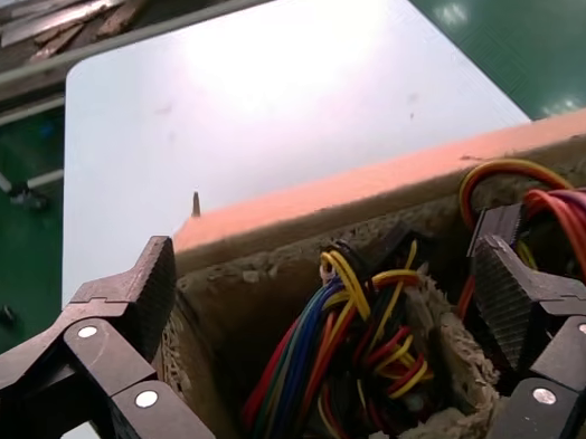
the surface at 304,249 depth value (inches) = 8
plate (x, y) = no plate in this image
white table (x, y) = 148,131
